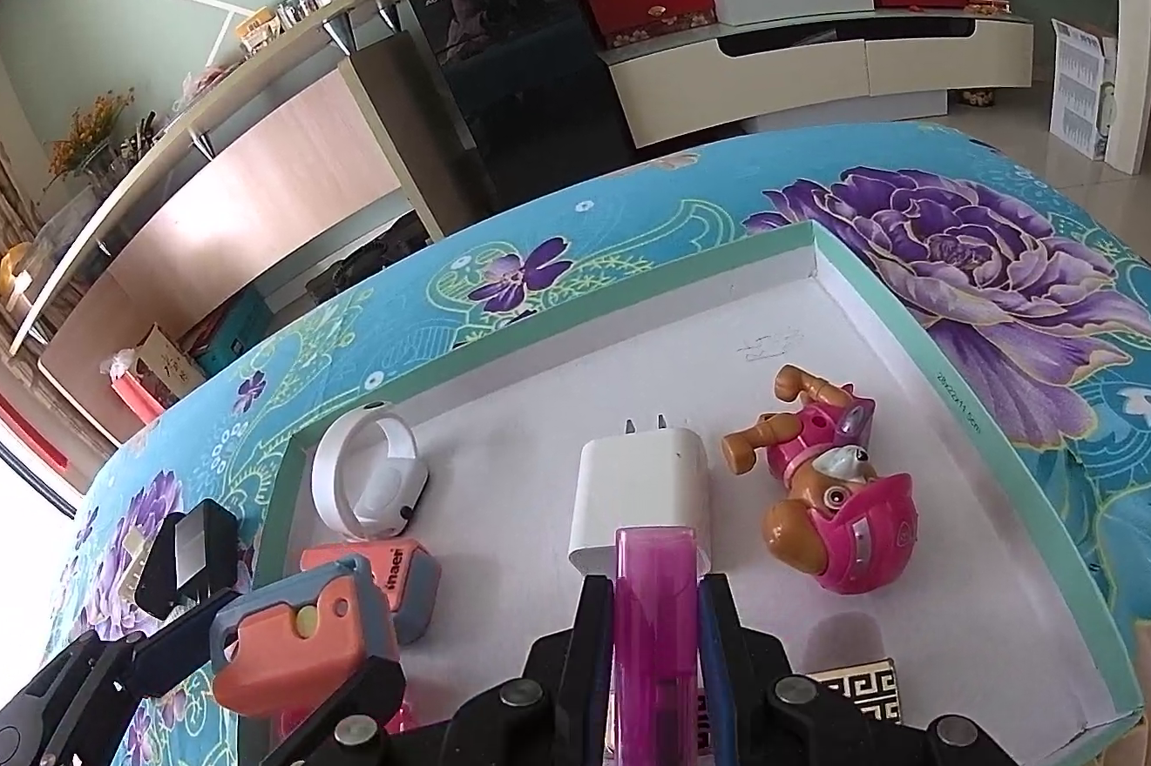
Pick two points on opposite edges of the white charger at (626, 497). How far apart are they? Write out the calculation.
Physical size ≈ 4.1 cm
Edge pixels: (575, 499), (709, 494)
Size in the image = √((709 − 575)² + (499 − 494)²) = 134 px
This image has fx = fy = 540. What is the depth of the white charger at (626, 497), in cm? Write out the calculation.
Distance = focal length × physical size / size in the image = 540 × 4.1 / 134 = 16.5 cm
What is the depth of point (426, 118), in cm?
96.6
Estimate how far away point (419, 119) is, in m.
0.909
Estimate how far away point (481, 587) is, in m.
0.188
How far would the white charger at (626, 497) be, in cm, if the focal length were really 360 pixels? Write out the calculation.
Distance = focal length × physical size / size in the image = 360 × 4.1 / 134 = 11.0 cm
